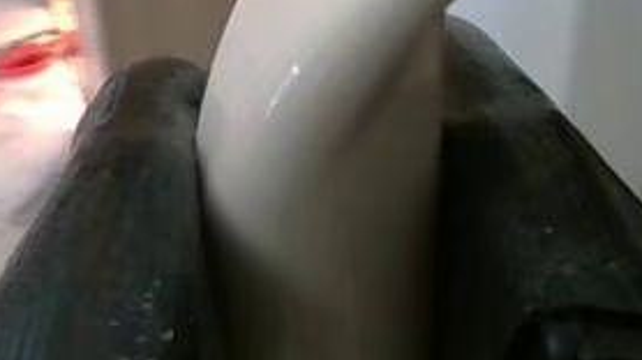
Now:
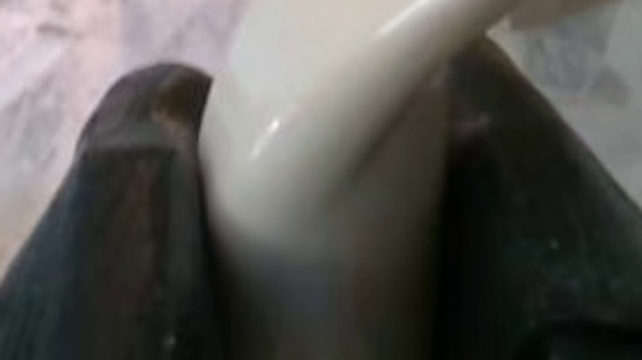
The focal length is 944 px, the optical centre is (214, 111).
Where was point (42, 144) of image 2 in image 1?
out of view
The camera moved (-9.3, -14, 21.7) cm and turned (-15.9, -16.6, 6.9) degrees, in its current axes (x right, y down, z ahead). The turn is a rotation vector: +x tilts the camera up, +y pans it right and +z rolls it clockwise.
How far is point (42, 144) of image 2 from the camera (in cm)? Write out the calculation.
Match in image 1: out of view, so can't triangulate
Depth by eye ≈ 143.7 cm
